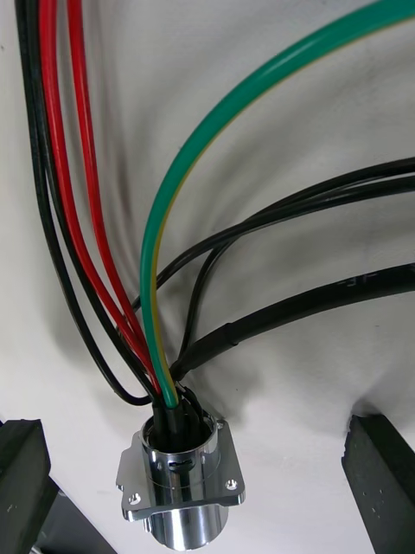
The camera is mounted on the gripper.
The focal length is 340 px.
**Question:** how far is the socket at pixel x=180, y=480 from pixel x=284, y=219 in real life
[millimetres] Return JSON.
**Answer:** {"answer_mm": 67}

**Question:** what is distance of the socket at pixel x=180, y=480 to the camera
[millimetres] Return JSON.
**Answer:** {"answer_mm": 82}

**Question:** Pixel x=137, y=203 further away than pixel x=244, y=400? Return JSON.
**Answer:** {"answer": false}

**Question:** I'd like the distance from the camera to pixel x=92, y=413. [millimetres] Return JSON.
**Answer:** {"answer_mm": 124}

**Question:** Does pixel x=132, y=482 lie farther from the camera than pixel x=67, y=379? Return JSON.
**Answer:** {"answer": false}

**Question:** If I'm looking through this camera, how far away is pixel x=284, y=219, in millimetres? Return JSON.
**Answer:** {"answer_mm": 60}

